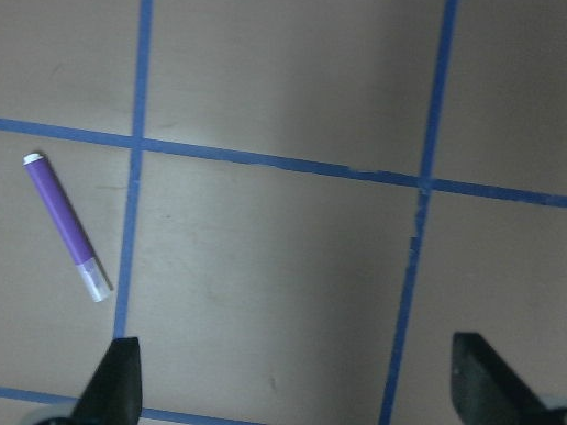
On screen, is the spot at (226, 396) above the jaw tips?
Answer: No
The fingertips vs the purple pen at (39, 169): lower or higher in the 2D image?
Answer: Lower
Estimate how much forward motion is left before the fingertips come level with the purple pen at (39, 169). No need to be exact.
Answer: 10 in
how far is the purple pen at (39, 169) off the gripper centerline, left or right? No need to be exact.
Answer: Left: 7 in
